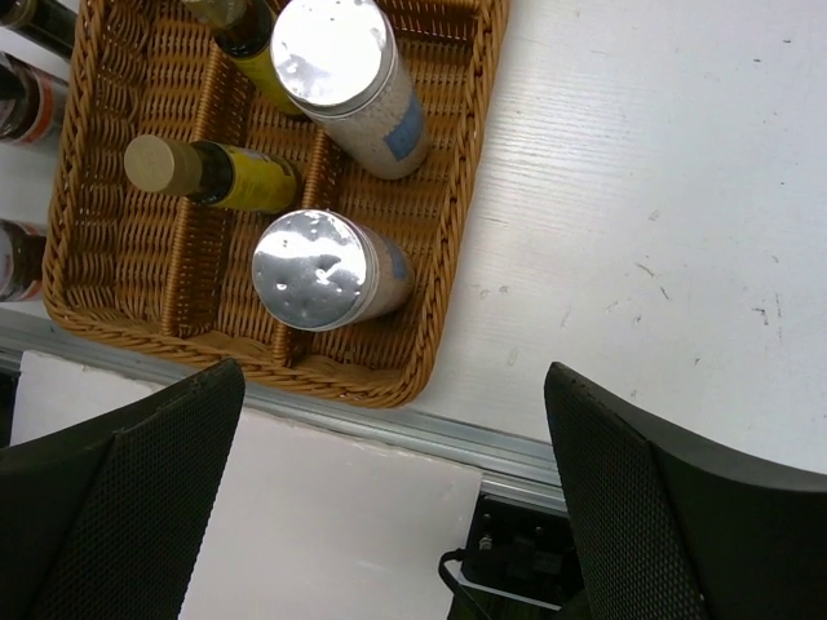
Determine if the yellow-labelled bottle @ column 216, row 175 is positioned left of the end effector. Return a boolean.
Answer:
true
Determine whether the wicker tray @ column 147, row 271 is within 31 inches of the end-effector fingertips. Return a boolean.
Answer:
true
left or right of the jaws: the cap @ column 159, row 164
Answer:
left
From the camera, how far is the cap @ column 159, row 164, in inches? Round it. Leave out the unit.
Answer:
10
The yellow-labelled bottle @ column 216, row 175 — depth, in inches? Round it. Leave out the unit.
Answer:
11
